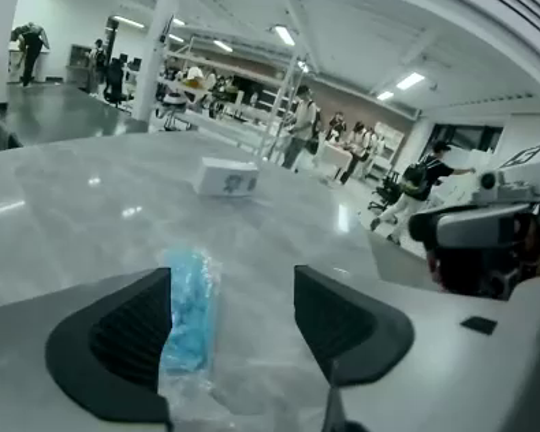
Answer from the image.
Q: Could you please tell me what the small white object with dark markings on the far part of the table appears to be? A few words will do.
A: A small white box
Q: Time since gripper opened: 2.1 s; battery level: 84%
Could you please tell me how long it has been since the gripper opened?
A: It has been 2.1 s since the gripper opened.
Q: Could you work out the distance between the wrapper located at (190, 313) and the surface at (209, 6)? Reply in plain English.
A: Estimated: 4.88 meters.
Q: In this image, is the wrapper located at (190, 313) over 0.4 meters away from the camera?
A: no
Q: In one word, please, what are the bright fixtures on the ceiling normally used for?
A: Lighting
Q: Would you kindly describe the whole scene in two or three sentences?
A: A gripper with two dark fingers is held over a shiny grey table, with a blue item in clear plastic near the left finger and a white box further back. Behind the table is a large, bright room with white beams and ceiling lights. Several people are standing or moving around among desks and equipment.
